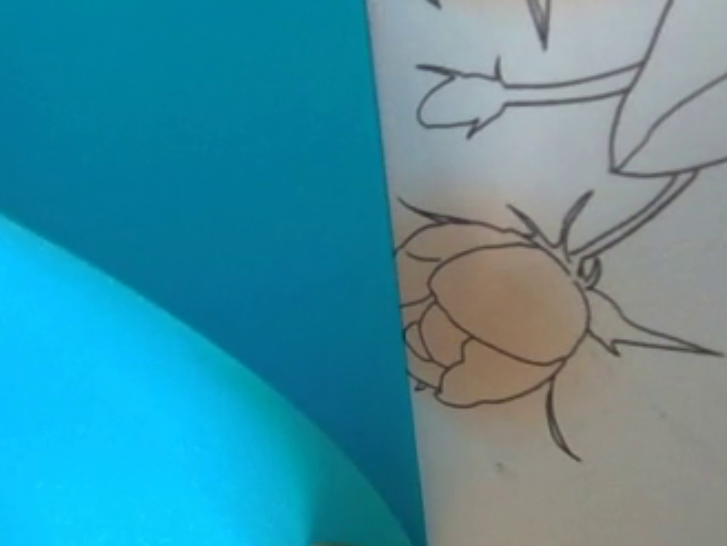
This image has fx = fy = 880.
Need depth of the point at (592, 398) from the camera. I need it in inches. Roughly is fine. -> ~3 inches
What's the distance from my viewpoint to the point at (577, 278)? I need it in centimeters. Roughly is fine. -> ~7 centimeters
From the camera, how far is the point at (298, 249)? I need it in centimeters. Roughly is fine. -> ~7 centimeters
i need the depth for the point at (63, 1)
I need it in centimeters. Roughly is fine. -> ~7 centimeters
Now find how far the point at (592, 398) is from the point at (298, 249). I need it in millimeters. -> ~26 millimeters
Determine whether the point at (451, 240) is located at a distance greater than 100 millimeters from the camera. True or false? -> false
